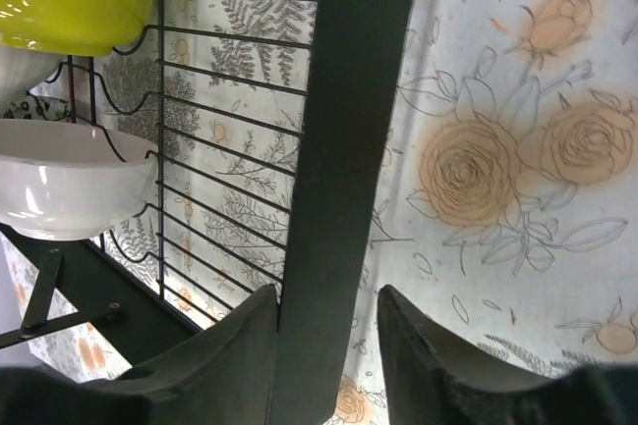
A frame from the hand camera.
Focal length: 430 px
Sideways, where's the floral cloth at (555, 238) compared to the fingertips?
0.081m right, roughly.
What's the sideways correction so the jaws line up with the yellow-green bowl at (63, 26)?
0.140m left or so.
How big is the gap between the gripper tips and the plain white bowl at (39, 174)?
Something like 0.180m.
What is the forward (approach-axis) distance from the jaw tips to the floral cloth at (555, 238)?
0.015m.
